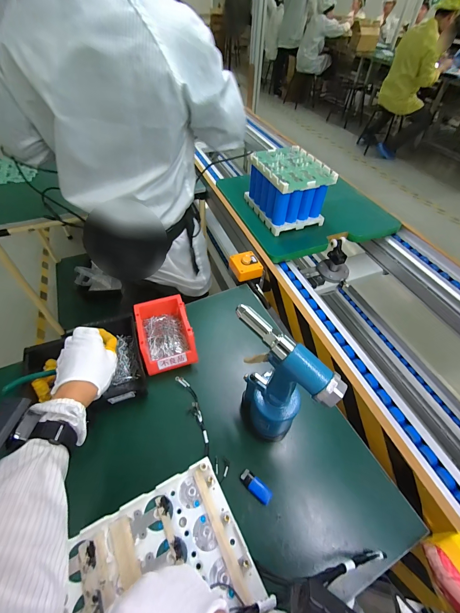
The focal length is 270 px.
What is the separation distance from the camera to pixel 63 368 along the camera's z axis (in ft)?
1.387

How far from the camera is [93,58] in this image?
48.0 cm

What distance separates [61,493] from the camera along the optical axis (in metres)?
0.289

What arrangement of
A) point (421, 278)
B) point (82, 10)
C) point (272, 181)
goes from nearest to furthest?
point (82, 10)
point (272, 181)
point (421, 278)

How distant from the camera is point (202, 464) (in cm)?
33.8

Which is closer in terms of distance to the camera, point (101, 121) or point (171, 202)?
point (101, 121)

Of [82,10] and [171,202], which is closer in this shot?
[82,10]

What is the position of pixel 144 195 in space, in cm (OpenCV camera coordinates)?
(-20.4, -26.5, 64.9)

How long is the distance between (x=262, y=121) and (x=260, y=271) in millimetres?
1379

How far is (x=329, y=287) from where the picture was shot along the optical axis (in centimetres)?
93.0

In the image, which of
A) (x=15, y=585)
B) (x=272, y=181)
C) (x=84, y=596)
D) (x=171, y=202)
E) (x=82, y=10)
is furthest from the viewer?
(x=272, y=181)

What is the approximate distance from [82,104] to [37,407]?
54.0cm

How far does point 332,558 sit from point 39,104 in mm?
961

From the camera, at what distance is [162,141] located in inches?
23.30

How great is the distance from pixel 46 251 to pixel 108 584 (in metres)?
2.115

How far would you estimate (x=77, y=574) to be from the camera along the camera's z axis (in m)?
0.282

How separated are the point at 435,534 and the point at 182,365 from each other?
20.22 inches

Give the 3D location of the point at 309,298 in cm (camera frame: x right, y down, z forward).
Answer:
(21.7, -2.0, 74.0)

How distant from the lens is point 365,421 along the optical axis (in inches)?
21.52

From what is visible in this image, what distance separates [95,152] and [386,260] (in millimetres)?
973

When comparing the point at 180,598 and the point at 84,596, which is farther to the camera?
the point at 84,596

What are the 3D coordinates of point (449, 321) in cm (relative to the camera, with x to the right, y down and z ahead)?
(69.2, 4.8, 85.8)

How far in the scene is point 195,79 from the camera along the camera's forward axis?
0.523 metres
